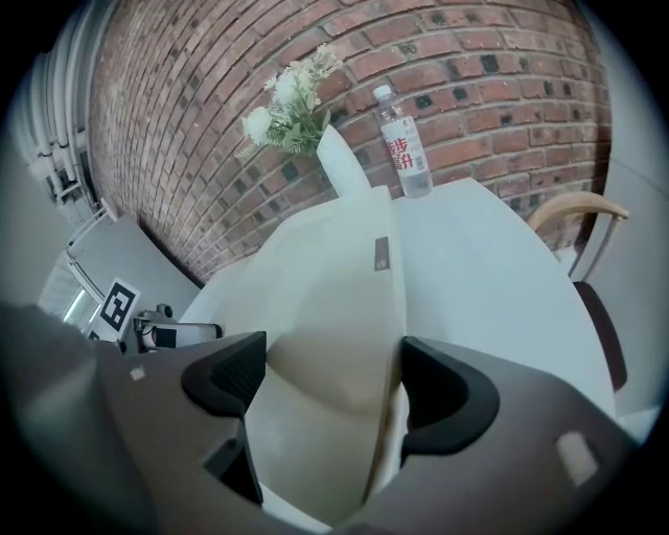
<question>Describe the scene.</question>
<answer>A gripper with black-tipped fingers reaches towards a pale, cream-coloured object on a white table. A bottle and a white vase of flowers stand near a red brick wall, and a wooden chair is on the right. A black-and-white square marker is visible on the left.</answer>
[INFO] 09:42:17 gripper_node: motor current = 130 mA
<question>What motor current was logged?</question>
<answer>The logged motor current was 130 mA.</answer>
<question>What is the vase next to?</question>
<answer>The white vase is next to a clear plastic bottle with a label.</answer>
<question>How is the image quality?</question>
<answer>Slightly soft, with fisheye distortion and dark corners.</answer>
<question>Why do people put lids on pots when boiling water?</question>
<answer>A lid traps heat, so the water boils faster and uses less energy.</answer>
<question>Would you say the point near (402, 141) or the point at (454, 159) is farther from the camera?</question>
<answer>point at (454, 159)</answer>
